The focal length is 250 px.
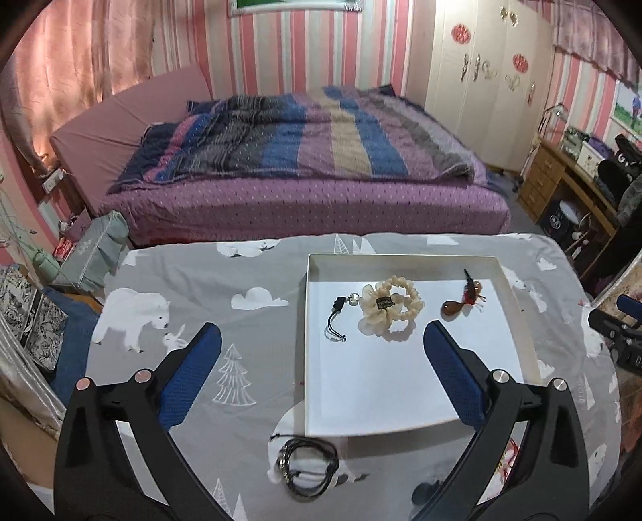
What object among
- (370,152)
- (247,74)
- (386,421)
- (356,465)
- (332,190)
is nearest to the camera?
(356,465)

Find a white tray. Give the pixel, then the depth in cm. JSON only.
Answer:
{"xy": [313, 360], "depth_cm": 28.2}

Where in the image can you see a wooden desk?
(562, 180)

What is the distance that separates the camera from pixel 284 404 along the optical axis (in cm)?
24.4

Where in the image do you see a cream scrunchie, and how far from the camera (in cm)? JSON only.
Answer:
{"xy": [391, 306], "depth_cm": 31.6}

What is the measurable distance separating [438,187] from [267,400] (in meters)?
1.073

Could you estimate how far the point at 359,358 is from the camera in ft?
0.935

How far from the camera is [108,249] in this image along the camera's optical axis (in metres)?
0.874

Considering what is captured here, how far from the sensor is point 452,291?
35.1 centimetres

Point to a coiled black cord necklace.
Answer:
[306,467]

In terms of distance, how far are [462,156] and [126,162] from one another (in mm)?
1925

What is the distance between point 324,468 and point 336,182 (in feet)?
3.195

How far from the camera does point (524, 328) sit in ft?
0.885

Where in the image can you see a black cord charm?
(339,304)

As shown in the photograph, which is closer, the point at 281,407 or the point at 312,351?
the point at 281,407

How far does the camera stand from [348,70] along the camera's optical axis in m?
2.096

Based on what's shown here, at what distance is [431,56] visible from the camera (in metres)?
1.476

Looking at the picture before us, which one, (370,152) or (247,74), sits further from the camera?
(247,74)

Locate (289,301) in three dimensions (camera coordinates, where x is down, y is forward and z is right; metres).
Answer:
(0.064, 0.335, -0.043)

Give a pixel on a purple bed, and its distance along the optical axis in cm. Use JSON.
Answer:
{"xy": [301, 192], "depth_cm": 99.0}

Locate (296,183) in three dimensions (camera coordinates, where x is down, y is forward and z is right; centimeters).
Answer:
(-30.2, 100.6, -10.3)

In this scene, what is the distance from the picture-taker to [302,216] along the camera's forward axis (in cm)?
102.9

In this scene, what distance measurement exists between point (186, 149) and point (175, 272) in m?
1.168
